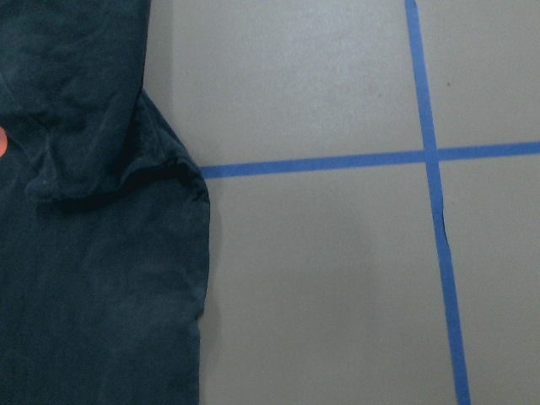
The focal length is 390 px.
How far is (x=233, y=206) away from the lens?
0.971 feet

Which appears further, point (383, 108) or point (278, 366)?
point (383, 108)

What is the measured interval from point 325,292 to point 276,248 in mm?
48

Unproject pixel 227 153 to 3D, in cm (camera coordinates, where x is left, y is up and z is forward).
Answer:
(3.4, 3.7, 30.3)

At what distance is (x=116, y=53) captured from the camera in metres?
0.30

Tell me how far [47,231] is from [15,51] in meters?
0.15

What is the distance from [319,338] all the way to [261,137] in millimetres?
155

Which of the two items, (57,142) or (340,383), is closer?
(340,383)

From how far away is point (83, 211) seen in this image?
29.4 centimetres

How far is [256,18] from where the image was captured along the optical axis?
1.049 feet

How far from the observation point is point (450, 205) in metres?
0.29

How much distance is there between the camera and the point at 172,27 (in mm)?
321

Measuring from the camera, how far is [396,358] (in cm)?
27.6

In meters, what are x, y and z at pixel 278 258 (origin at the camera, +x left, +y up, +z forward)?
(-0.006, -0.043, 0.289)

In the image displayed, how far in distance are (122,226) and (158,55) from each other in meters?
0.14

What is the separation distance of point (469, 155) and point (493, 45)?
94 millimetres

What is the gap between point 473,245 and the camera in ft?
0.94

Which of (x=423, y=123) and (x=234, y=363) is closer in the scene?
(x=234, y=363)

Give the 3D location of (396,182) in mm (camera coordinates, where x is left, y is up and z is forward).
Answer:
(-95, 14, 295)

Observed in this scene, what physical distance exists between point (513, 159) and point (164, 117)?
27.1 cm

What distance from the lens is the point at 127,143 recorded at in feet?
0.98
